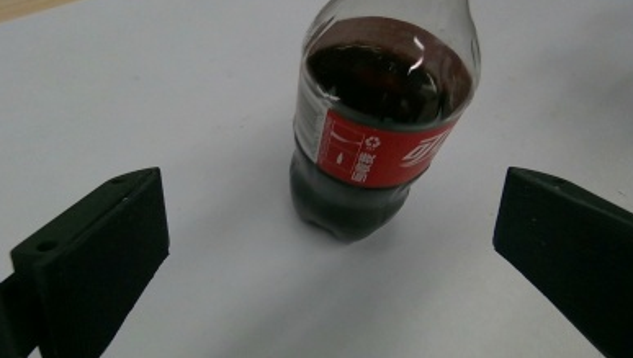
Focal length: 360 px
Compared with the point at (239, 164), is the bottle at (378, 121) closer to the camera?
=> yes
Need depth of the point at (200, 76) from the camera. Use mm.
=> The camera is 249 millimeters from the point at (200, 76).
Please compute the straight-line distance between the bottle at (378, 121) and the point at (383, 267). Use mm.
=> Around 98 millimeters, point to point.
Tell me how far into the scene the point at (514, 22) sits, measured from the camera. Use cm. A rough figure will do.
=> About 32 centimeters from the camera.
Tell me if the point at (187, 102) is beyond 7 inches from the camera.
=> yes
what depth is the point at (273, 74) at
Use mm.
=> Its depth is about 256 millimeters.
